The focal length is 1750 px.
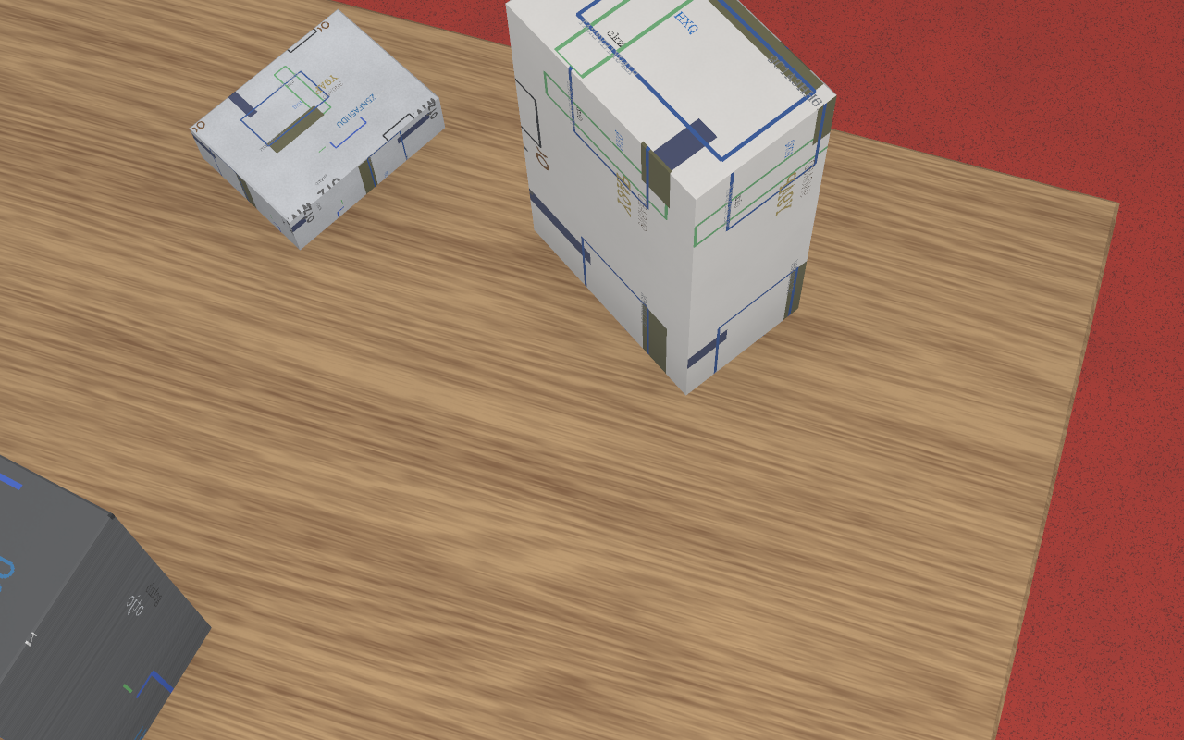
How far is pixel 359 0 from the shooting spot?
1.557 meters

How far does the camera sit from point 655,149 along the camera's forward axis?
576 mm

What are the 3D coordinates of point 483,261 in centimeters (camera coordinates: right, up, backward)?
(-4.7, 4.7, -74.9)

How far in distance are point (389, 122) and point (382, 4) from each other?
2.763 ft

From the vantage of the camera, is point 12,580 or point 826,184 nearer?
point 12,580

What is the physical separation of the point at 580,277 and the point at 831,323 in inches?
4.22

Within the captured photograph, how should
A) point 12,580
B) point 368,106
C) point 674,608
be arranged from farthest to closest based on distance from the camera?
1. point 368,106
2. point 674,608
3. point 12,580

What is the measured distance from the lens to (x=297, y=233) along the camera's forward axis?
2.433 feet

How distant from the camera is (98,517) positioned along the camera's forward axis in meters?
0.559

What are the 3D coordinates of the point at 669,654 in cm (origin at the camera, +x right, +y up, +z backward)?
(3.0, -11.0, -67.8)

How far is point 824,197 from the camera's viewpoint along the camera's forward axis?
757 mm

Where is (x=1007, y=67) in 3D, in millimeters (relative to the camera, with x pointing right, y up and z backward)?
(359, 261, -1509)

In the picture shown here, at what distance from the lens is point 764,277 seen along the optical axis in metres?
0.674

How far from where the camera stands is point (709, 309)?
2.165ft

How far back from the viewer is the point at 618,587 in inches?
27.15

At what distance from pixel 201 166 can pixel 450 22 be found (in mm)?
803

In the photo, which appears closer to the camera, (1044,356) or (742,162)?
(742,162)

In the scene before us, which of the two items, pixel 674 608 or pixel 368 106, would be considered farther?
pixel 368 106

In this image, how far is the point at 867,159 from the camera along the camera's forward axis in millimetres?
763

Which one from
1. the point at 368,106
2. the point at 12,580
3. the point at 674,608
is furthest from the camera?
the point at 368,106

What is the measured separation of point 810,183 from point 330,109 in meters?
0.230

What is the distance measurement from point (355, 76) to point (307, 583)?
0.221 meters

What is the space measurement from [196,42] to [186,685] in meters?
0.298
